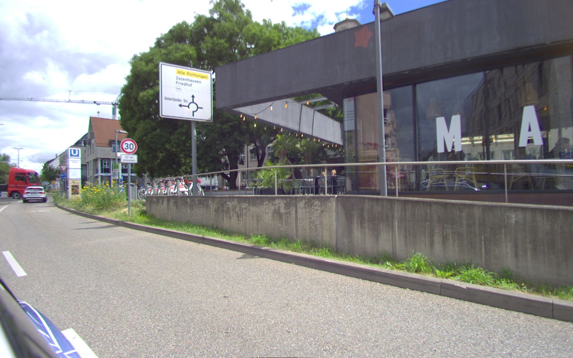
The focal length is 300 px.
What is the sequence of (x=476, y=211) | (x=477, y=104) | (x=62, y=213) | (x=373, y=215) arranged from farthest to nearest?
(x=62, y=213) → (x=477, y=104) → (x=373, y=215) → (x=476, y=211)

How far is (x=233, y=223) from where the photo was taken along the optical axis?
7.75 m

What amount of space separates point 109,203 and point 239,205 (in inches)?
351

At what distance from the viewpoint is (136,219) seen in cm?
1152

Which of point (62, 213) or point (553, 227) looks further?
point (62, 213)

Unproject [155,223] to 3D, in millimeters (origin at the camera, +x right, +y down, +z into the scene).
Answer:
(-4408, 1532, 10394)

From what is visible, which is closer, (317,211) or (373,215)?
(373,215)

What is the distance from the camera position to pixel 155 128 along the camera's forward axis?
24552 millimetres

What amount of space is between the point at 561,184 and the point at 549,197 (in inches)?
26.0

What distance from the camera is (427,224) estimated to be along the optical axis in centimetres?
441

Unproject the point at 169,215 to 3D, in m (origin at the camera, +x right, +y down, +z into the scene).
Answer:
(-4.02, 1.29, 10.62)

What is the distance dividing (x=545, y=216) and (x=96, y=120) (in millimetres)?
79772

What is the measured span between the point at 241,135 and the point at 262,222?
1770 centimetres

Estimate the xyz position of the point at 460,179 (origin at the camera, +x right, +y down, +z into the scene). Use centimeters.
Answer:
(467, 3, 780)

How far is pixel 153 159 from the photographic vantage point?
2502cm

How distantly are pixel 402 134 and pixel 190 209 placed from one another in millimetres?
8061

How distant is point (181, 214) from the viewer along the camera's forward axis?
32.7ft

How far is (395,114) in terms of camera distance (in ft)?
31.0

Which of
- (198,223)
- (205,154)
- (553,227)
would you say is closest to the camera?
(553,227)

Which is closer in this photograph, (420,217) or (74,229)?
(420,217)

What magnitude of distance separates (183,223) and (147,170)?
19.5m

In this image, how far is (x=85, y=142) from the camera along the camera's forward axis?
77.2 meters

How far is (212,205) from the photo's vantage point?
8480mm
